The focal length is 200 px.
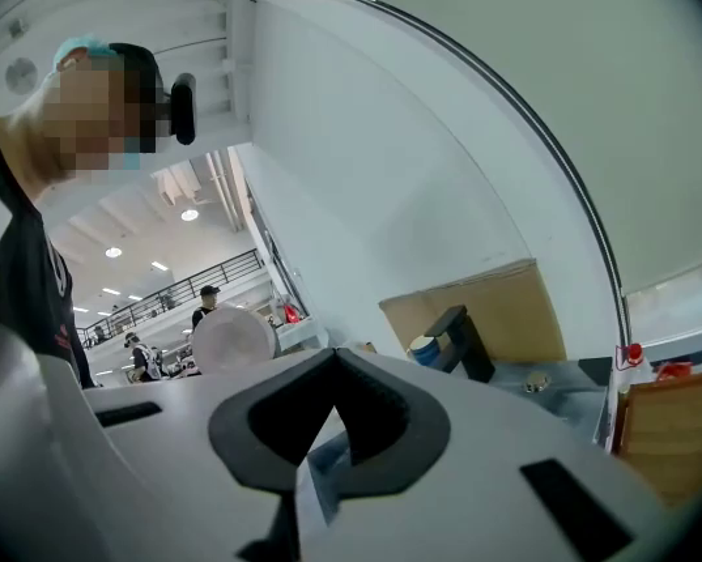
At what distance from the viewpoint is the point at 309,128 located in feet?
2.26

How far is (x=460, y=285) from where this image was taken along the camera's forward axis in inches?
17.50

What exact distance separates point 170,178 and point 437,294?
20.231 ft

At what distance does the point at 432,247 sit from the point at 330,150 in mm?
532

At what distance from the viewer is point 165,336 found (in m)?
4.59

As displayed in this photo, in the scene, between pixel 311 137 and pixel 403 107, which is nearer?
pixel 403 107

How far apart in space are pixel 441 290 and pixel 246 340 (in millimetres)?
476

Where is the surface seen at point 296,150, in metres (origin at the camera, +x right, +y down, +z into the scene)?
(-0.290, -0.687, 0.885)

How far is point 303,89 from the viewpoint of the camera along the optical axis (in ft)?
1.89

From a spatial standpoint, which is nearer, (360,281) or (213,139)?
(360,281)

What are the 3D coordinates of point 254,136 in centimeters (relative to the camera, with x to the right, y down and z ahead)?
(-87.3, -128.7, 137.3)

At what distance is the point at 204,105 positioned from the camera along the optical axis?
3.315 feet

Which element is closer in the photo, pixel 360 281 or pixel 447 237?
pixel 447 237

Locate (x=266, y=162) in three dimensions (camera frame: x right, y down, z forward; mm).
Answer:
(-717, -986, 1390)

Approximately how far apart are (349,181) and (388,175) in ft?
0.67

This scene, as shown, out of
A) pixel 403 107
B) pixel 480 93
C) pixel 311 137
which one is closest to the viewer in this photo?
pixel 480 93

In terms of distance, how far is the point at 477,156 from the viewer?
0.926 feet

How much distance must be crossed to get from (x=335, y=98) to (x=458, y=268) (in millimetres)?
647

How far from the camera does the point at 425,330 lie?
0.65 m

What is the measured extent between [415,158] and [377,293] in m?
0.57

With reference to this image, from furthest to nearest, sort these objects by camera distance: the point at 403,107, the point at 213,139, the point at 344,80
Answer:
the point at 213,139 > the point at 344,80 > the point at 403,107

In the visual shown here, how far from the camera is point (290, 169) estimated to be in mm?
1049

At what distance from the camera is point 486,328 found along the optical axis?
42.1 cm
